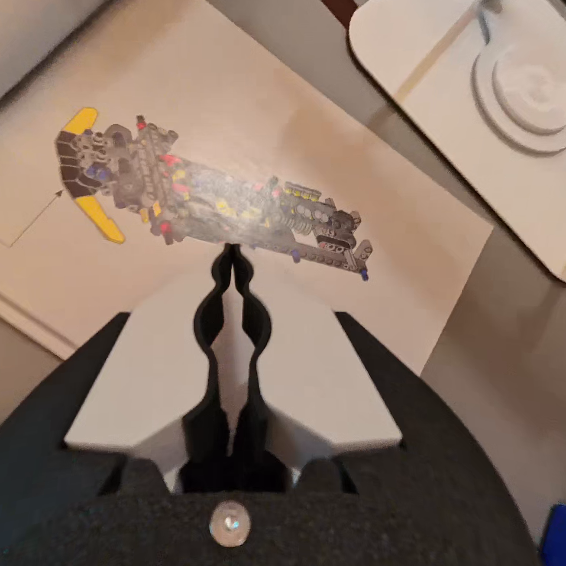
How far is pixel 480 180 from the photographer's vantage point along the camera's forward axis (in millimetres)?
232

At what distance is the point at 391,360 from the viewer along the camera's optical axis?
8.5cm

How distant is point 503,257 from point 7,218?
267 mm

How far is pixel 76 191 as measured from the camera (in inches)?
5.85

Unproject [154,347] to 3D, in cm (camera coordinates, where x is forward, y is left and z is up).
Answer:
(8.1, 3.2, -1.6)

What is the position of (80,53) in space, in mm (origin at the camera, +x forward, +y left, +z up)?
(160, 101, 113)

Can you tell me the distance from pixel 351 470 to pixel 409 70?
9.60 inches

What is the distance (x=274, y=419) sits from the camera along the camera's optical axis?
0.226 ft

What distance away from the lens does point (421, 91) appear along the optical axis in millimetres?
230

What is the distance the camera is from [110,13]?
16.9 centimetres

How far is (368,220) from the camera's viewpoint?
0.658ft

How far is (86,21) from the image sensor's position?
0.164 m

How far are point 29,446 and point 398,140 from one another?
0.230m

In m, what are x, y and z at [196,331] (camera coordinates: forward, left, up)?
(0.087, 0.023, -0.013)

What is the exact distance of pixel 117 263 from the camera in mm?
150
